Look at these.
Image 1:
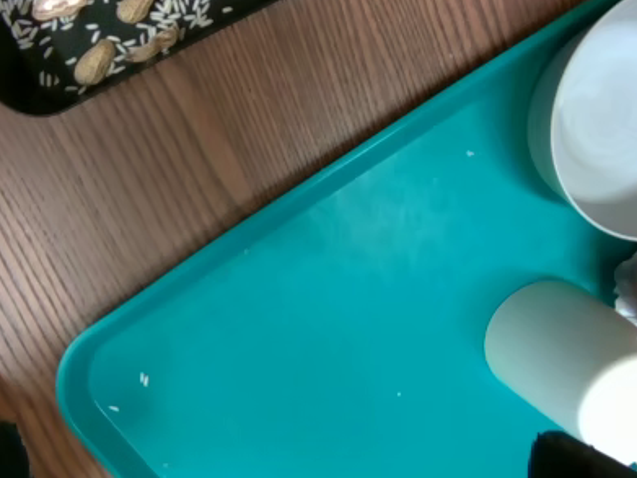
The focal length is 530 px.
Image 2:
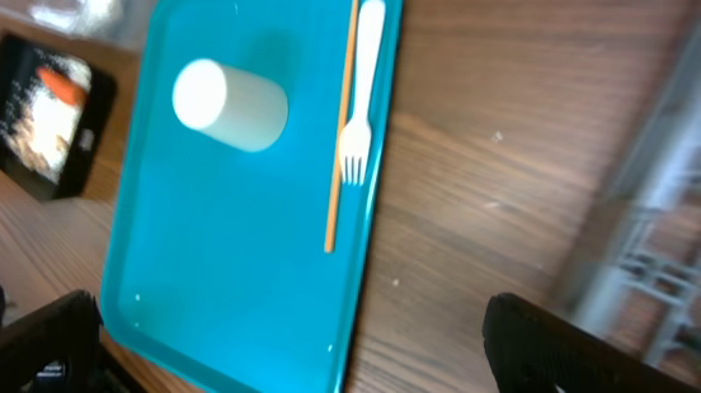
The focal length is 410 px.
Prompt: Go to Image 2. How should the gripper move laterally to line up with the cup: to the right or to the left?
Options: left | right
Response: left

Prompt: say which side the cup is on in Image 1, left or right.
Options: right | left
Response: right

